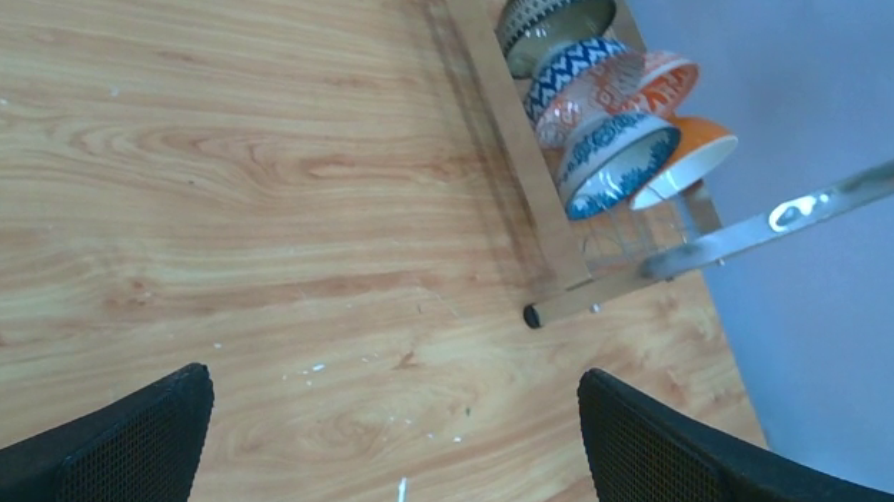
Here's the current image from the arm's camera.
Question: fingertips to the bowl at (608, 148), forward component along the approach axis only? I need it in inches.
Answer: approximately 13.2 inches

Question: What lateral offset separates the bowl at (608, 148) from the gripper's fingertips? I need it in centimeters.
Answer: right: 16.8 centimeters

